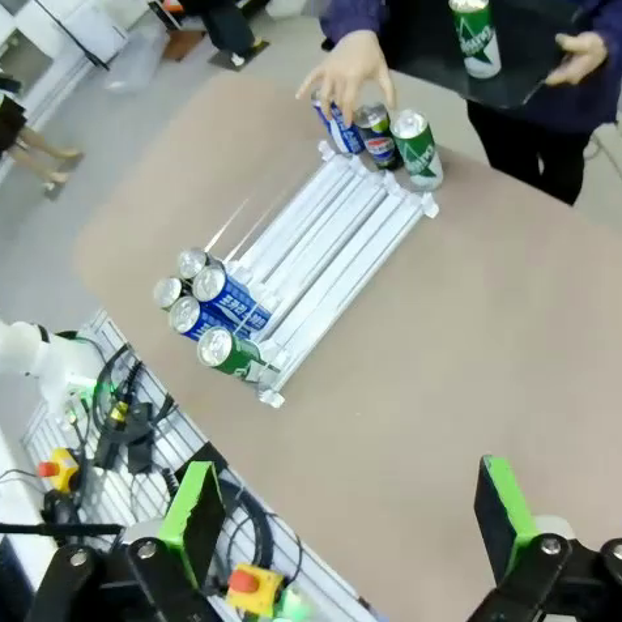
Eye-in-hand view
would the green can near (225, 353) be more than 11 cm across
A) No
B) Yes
A) No
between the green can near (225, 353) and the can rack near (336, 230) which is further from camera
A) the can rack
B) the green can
A) the can rack
